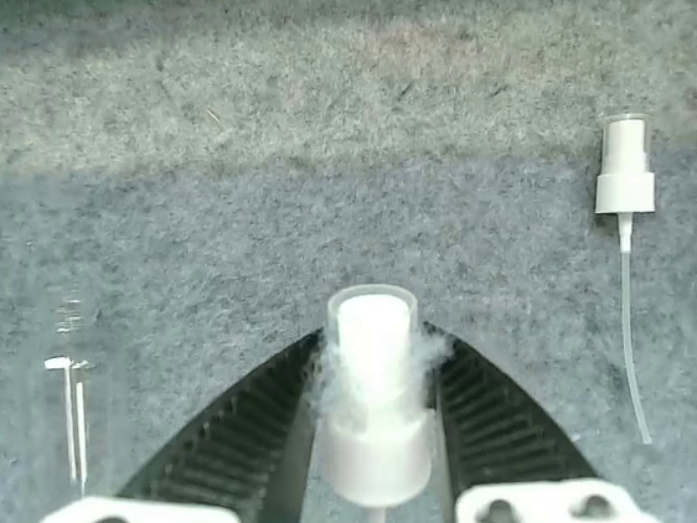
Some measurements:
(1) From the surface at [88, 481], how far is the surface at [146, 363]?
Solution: 62 mm
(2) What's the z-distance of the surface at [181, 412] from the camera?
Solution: 257 mm
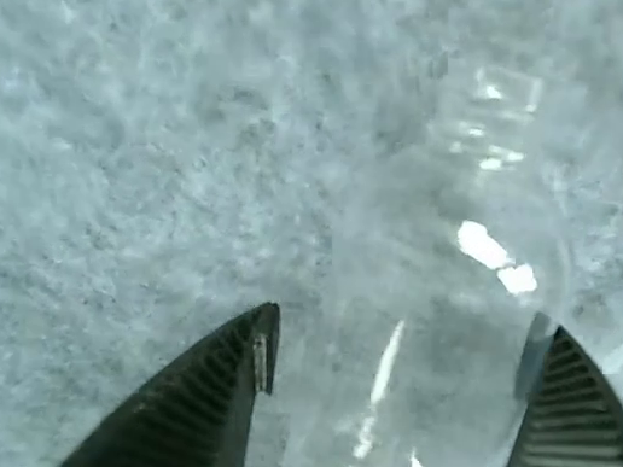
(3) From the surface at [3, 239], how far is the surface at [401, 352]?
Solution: 91 mm
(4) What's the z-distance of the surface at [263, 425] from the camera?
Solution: 136 mm
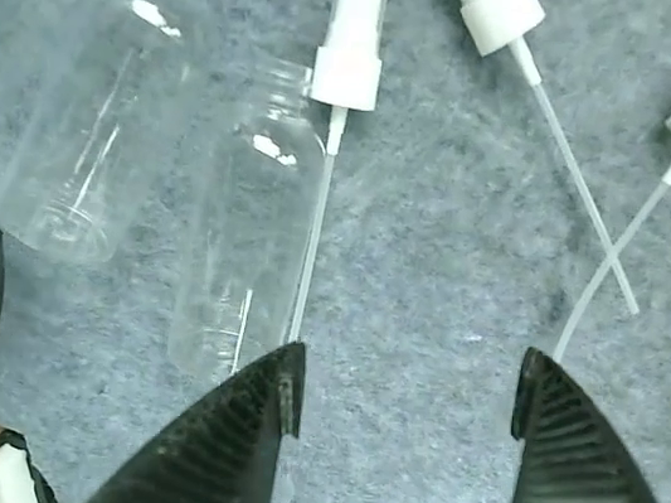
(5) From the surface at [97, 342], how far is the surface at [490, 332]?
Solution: 162 mm
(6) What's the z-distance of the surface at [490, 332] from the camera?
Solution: 228 mm
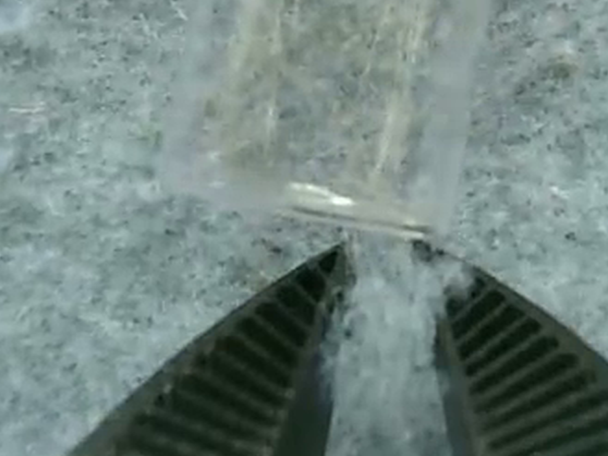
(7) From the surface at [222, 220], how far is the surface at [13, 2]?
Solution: 52 mm
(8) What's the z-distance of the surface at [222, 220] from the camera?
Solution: 139 mm
